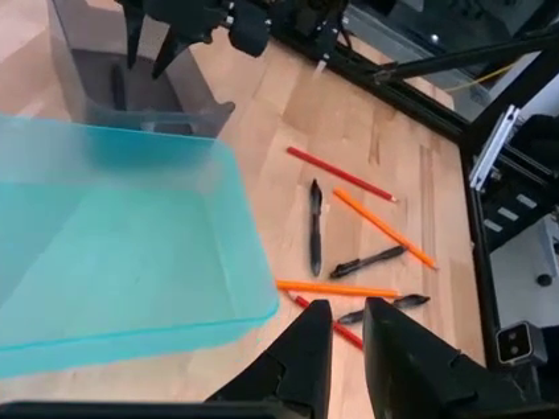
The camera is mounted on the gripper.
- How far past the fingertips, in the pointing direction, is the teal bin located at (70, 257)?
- 22.9 cm.
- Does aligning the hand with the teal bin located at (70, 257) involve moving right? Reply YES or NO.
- NO.
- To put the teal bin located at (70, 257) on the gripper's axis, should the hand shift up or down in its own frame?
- Down.
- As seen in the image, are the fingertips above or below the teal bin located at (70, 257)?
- Below.
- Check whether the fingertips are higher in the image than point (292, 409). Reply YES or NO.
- YES.
